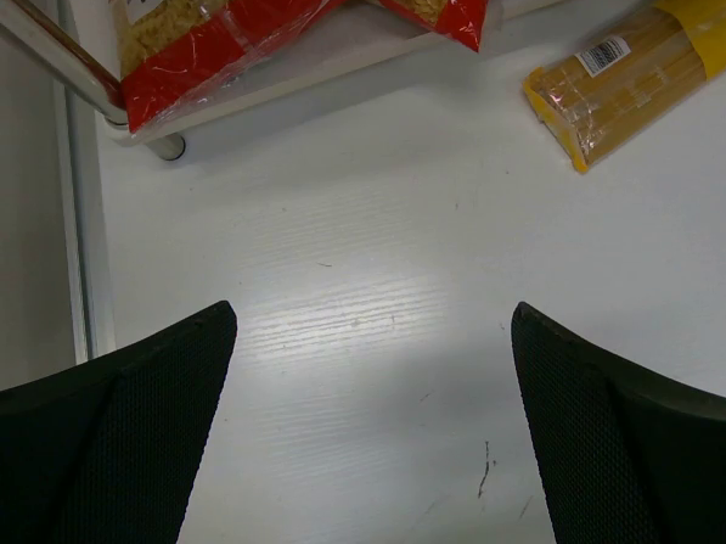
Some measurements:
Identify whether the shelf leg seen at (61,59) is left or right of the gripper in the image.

left

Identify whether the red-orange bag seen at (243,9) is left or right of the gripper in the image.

left

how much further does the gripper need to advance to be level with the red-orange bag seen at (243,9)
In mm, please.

212 mm

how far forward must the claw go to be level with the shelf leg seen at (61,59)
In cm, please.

17.1 cm

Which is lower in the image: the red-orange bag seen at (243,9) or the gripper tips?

the gripper tips

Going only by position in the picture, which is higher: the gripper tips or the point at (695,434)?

the gripper tips

